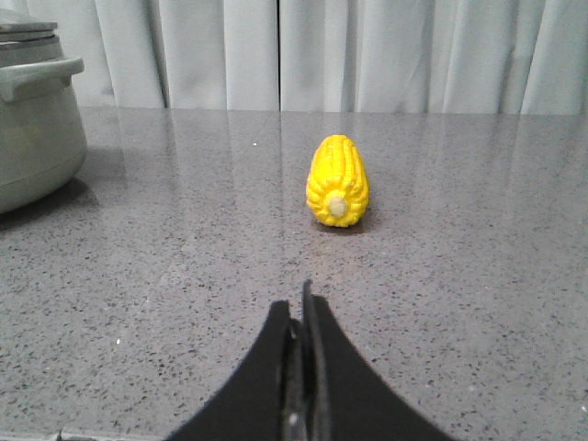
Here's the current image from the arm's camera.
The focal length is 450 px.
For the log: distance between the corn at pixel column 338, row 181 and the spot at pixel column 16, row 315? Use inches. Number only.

8.8

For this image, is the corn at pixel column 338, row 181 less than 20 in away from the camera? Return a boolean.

True

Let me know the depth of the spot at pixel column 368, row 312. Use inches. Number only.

10.4

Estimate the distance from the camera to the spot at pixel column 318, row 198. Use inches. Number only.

13.5

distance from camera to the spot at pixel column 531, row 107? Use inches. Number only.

28.3

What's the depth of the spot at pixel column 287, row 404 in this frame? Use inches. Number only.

2.9

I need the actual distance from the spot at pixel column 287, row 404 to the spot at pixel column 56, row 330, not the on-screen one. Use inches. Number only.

8.8

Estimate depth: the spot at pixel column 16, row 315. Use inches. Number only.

10.4

